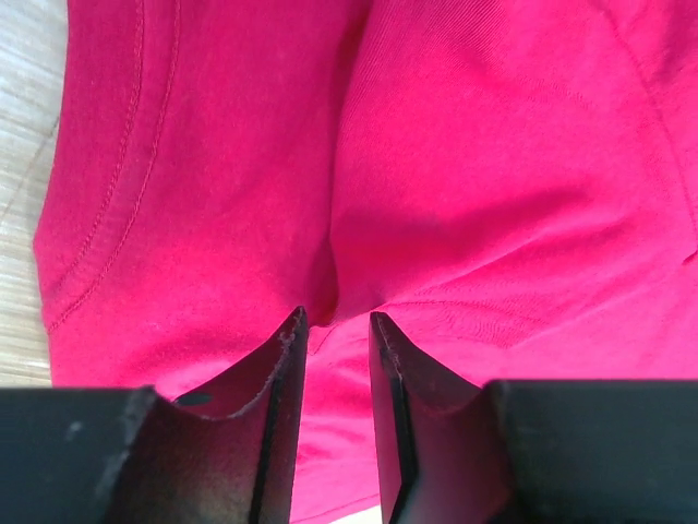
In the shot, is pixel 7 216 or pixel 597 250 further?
pixel 597 250

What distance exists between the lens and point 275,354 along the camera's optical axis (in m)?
0.100

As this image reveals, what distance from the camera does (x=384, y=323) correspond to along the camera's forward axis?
0.127m

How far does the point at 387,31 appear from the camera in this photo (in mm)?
109

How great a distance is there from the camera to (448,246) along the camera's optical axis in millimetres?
156

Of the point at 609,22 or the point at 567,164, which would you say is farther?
the point at 567,164

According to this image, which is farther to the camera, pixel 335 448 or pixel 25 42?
pixel 335 448

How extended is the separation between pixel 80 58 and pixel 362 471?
11.61 inches

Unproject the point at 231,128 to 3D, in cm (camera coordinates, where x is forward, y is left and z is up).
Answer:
(11.9, 3.3, 3.8)

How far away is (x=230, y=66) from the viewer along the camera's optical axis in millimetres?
109

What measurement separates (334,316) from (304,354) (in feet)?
0.091

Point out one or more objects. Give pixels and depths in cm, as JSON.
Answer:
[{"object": "shirt", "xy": [491, 164], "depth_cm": 14.5}]

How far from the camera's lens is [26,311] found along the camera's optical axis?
14.9cm

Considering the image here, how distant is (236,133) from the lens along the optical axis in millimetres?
120

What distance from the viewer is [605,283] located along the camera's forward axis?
0.627 ft

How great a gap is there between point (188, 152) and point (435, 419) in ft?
0.338

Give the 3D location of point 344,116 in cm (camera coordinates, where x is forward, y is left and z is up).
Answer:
(12.3, 0.2, 4.3)

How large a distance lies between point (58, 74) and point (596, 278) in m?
0.205
